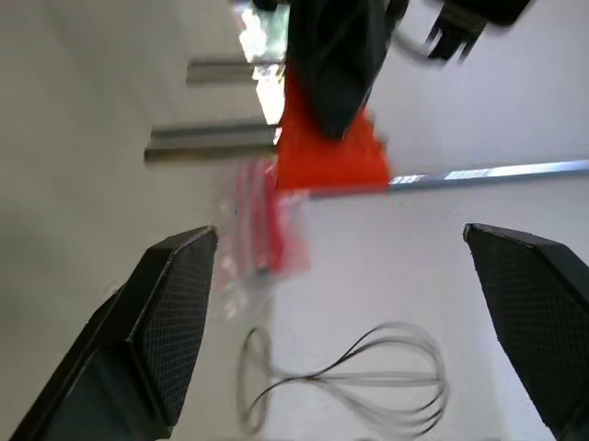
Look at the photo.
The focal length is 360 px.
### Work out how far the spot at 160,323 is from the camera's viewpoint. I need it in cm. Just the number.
6.6

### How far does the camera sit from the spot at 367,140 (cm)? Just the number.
11.4

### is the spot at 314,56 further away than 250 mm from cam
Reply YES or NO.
NO.

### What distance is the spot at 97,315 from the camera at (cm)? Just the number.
6.4

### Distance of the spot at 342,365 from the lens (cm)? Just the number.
64.0

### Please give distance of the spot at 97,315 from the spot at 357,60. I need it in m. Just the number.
0.094

